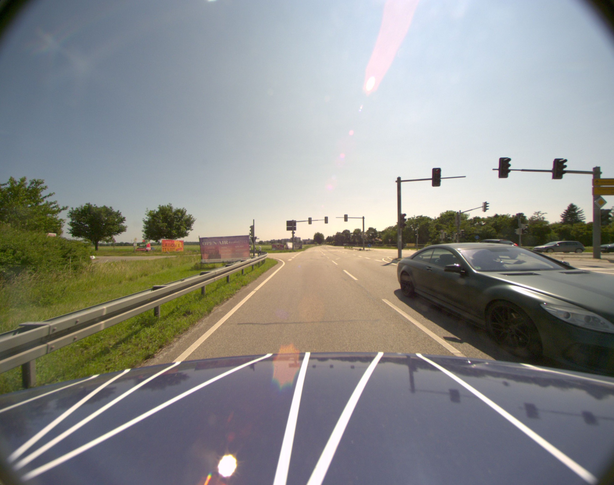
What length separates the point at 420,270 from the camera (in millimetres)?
5046

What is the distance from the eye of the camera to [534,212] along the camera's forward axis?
70211 millimetres

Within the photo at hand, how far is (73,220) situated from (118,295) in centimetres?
7068

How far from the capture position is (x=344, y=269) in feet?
39.9

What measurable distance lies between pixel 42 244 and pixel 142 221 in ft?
141

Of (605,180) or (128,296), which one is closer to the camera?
(128,296)

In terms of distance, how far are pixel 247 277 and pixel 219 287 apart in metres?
2.05

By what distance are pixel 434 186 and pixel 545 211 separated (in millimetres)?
84769

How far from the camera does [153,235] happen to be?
47.0 meters

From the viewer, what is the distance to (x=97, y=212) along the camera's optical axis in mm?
55794

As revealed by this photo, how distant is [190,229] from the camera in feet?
172

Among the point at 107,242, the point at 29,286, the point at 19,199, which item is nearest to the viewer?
the point at 29,286

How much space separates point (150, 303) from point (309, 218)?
1545 inches

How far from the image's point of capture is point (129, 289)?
29.2ft

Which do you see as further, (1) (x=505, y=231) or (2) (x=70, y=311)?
(1) (x=505, y=231)

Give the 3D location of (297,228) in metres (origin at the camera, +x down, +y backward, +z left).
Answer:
(-3.39, -44.36, 2.28)

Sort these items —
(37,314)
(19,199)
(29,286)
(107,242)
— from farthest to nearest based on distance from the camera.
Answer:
(107,242)
(19,199)
(29,286)
(37,314)

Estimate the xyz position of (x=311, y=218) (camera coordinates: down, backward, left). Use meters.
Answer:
(-5.30, -43.84, -0.73)

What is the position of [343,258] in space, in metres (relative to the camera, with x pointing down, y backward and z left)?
(1.28, -19.65, -3.25)

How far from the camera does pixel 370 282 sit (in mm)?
8493

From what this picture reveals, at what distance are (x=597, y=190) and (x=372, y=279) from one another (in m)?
19.1

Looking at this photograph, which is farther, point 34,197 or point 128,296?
point 34,197

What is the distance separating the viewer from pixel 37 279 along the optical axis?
7.57 metres
